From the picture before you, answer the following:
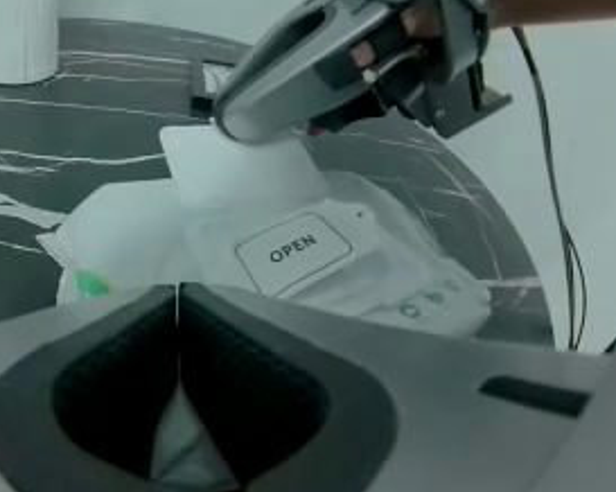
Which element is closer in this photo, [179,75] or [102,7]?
[179,75]

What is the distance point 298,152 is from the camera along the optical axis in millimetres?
195

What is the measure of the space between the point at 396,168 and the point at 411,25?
0.657 ft

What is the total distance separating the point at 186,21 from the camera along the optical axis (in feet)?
1.922

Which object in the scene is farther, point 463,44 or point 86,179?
point 86,179

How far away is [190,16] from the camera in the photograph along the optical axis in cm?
57.7

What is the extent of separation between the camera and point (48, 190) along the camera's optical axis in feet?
0.537

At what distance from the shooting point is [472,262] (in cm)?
27.3

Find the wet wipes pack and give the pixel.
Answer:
[362,267]

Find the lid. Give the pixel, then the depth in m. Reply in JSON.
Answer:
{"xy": [222, 165], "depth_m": 0.166}

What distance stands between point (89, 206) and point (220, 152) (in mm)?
76

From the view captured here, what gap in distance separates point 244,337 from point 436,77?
0.175m

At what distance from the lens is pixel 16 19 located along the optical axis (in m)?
0.177

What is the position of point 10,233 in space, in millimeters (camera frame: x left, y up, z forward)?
(149, -5, 134)

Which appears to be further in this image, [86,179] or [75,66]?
[75,66]

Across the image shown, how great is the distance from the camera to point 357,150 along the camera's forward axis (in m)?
0.356

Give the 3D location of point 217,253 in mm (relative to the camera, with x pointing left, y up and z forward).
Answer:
(34, -4, 133)

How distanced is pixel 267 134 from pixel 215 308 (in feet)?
0.357

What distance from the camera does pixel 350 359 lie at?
0.271 ft
